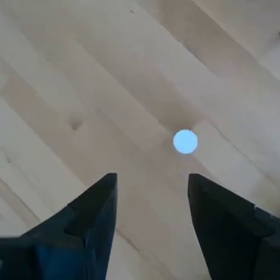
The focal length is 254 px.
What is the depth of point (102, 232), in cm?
7.4
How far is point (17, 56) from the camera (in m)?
0.37
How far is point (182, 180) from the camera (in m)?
0.34
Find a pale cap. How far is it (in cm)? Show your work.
Position in the image: (185, 141)
Edge pixels: (173, 141), (197, 141)
Span in the image = 197 − 173 = 24 px
True span ≈ 2.7 cm
Distance = focal length × true span / span in the image = 254 × 2.7 / 24 = 28.6 cm
